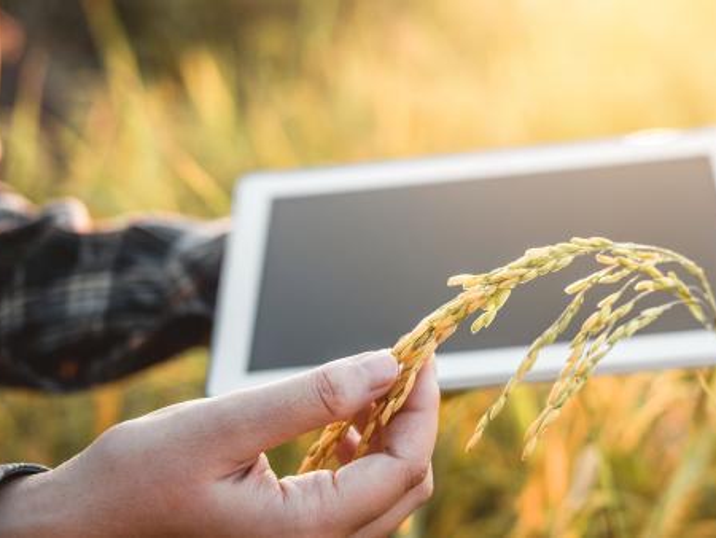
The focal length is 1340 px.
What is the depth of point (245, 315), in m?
0.54
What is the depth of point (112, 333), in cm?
60.7
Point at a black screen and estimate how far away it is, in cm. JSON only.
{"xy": [460, 233], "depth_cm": 56.9}
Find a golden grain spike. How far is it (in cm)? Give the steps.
Location: (581, 343)
Edges: (301, 467), (692, 263)
Size in pixels = sqrt((692 - 301)^2 + (467 - 263)^2) = 441 px
Actual size: about 13.1 cm
Depth = focal length * actual size / size in pixels = 1340 * 13.1 / 441 = 39.8 cm
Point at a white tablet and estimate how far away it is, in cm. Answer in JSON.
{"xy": [479, 223], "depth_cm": 57.2}
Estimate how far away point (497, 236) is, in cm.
56.7
